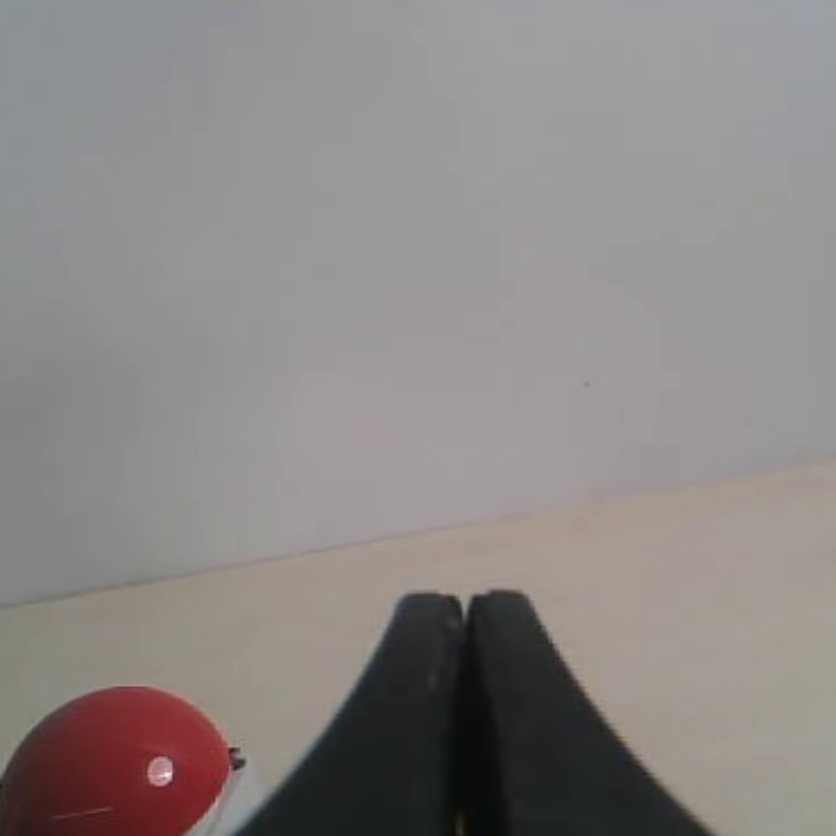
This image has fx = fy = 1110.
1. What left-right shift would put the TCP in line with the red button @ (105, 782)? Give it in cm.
12.9 cm to the left
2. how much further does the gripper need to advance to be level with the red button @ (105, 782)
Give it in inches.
about 9.4 in
